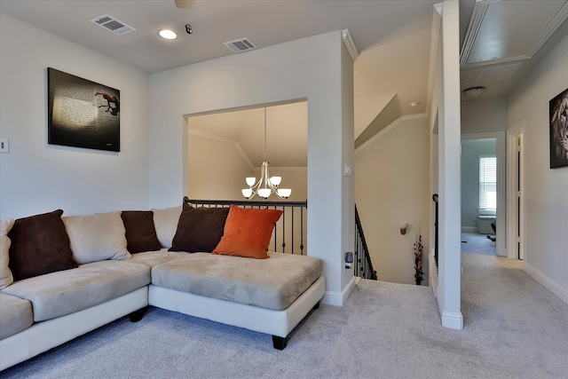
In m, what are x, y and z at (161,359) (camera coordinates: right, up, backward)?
(-0.78, -1.09, -1.87)

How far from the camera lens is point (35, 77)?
2719 mm

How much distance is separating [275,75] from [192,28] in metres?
0.90

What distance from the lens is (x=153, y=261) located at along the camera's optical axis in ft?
8.55

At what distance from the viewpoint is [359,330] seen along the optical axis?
2.23 meters

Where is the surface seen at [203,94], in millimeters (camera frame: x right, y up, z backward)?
(-963, 1139, -3488)

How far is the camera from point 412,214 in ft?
18.4

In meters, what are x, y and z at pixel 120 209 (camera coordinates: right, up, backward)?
(-1.97, -0.25, -3.49)

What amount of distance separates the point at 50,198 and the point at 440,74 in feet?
12.6

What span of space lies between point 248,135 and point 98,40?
3.06 metres

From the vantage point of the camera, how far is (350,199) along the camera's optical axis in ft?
10.4

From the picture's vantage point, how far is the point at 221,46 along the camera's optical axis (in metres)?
3.09

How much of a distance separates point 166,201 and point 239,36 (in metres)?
2.13

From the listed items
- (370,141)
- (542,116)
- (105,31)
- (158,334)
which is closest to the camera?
(158,334)

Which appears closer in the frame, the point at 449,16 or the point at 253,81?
the point at 449,16

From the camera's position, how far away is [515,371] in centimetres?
173

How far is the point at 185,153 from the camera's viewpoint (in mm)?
3678

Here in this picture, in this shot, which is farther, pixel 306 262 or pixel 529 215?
pixel 529 215

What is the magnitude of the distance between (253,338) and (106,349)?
1.00m

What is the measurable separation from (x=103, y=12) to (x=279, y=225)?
16.0 feet

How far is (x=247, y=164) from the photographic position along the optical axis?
6.47 metres

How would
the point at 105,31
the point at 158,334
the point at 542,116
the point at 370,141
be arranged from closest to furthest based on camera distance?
the point at 158,334, the point at 105,31, the point at 542,116, the point at 370,141

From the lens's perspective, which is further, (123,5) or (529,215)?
(529,215)
